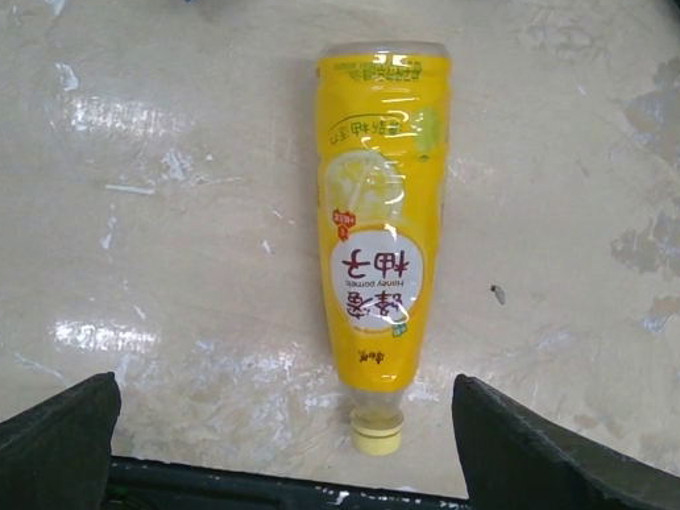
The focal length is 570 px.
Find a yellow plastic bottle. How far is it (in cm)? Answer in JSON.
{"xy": [382, 226], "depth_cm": 26.9}
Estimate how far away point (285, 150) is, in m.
0.318
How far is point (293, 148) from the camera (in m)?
0.318
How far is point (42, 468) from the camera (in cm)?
10.3
